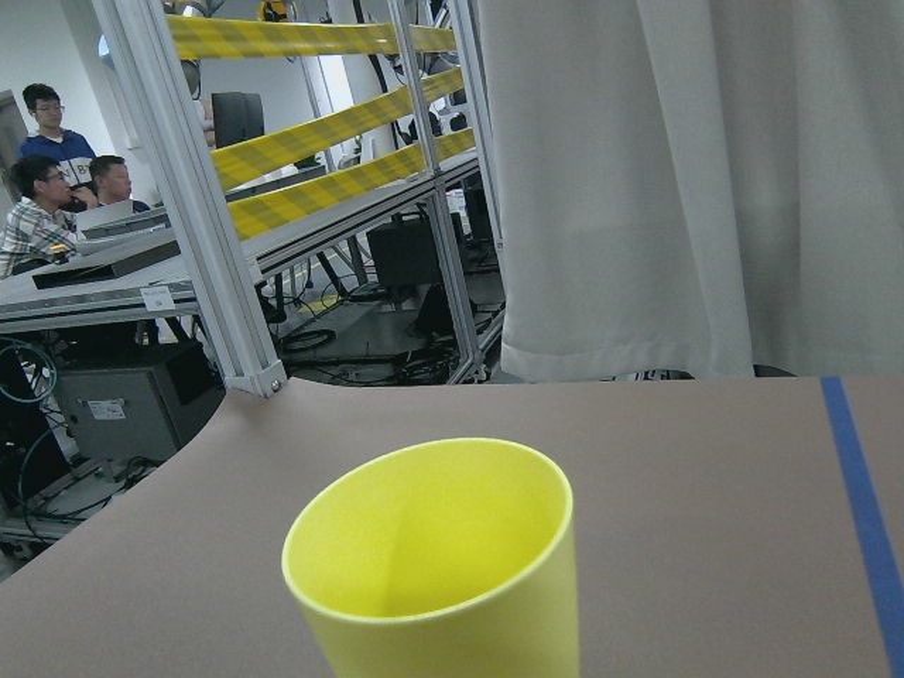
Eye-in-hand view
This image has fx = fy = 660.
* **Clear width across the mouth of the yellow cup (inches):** 2.8
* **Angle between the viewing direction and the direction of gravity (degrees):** 72
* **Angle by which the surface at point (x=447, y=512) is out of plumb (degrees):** 8
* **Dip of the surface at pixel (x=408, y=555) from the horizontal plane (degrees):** 83
